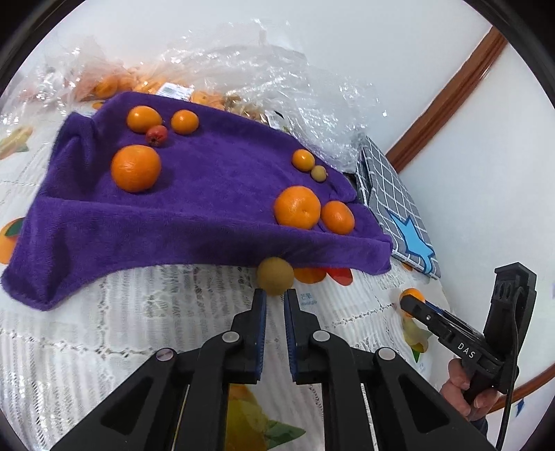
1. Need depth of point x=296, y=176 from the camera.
By my estimate, point x=296, y=176 is 29.5 centimeters from the camera.
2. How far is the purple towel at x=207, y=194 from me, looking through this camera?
Along the camera's viewing axis, the purple towel at x=207, y=194 is 18.0 centimeters out.
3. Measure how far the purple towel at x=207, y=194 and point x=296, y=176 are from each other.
The 3D distance between the purple towel at x=207, y=194 and point x=296, y=176 comes to 15.5 centimeters.
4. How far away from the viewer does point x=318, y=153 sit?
The distance between the lens and point x=318, y=153 is 31.0 centimeters.
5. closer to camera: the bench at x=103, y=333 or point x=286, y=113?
Comparing how far the bench at x=103, y=333 and point x=286, y=113 are from the camera, the nearer is the bench at x=103, y=333.
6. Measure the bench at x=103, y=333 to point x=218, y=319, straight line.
The real-world distance between the bench at x=103, y=333 and point x=218, y=319 is approximately 7.2 centimeters.
